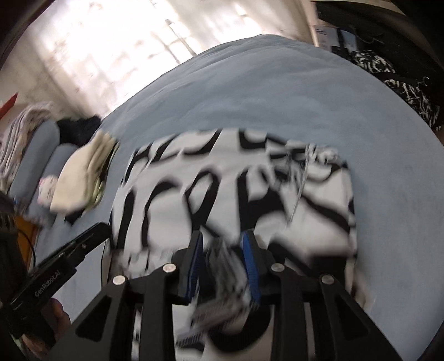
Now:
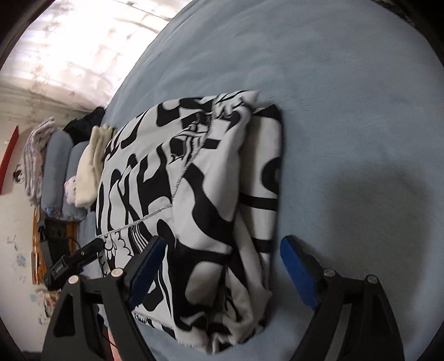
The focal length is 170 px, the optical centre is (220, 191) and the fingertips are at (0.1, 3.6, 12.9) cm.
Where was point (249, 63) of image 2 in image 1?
[310, 124]
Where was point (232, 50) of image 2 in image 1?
[289, 106]
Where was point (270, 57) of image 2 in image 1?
[329, 125]
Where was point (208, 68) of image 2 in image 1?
[264, 115]
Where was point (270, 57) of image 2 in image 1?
[330, 124]
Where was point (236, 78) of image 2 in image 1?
[300, 132]
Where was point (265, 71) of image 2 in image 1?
[328, 135]
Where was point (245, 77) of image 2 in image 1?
[308, 134]
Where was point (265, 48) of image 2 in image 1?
[323, 115]
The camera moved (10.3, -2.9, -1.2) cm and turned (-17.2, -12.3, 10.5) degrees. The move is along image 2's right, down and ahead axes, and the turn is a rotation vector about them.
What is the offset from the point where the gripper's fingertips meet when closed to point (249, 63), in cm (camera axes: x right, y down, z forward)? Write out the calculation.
Match in image 1: (310, 124)
Lens distortion: too large to triangulate
Estimated depth ≈ 13.3 cm
Right of the camera ≈ 2.9 cm
Down from the camera ≈ -12.8 cm
Offset = (right, down, depth) − fingertips = (2.9, -12.8, 13.3) − (0.1, 3.6, 12.9) = (2.8, -16.4, 0.4) cm
Between the fingers? no
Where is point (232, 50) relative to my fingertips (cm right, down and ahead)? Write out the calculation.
Match in image 1: (289, 106)
Lens distortion: too large to triangulate
Estimated depth ≈ 16.0 cm
Right of the camera ≈ 1.5 cm
Down from the camera ≈ -18.0 cm
Offset = (right, down, depth) − fingertips = (1.5, -18.0, 16.0) − (0.1, 3.6, 12.9) = (1.4, -21.6, 3.1) cm
Between the fingers? no
